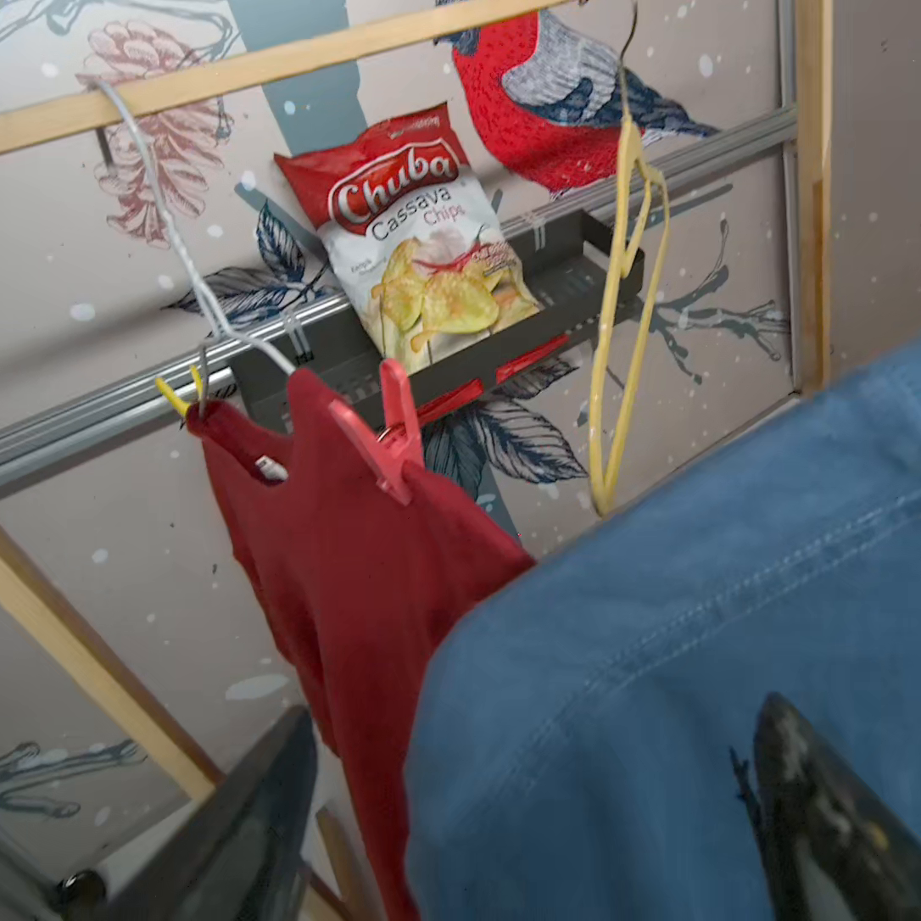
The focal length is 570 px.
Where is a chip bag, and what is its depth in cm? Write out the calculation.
Position in the image: (423, 258)
Edge pixels: (361, 134), (462, 347)
Size in pixels = sqrt((462 - 361)^2 + (347 - 134)^2) = 236 px
True size ≈ 23.1 cm
Distance = focal length * true size / size in pixels = 570 * 23.1 / 236 = 55.8 cm
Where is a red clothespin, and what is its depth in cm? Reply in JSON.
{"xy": [389, 452], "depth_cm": 20.4}
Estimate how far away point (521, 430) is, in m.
0.79
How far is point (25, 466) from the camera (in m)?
0.49
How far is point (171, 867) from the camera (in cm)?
6.4
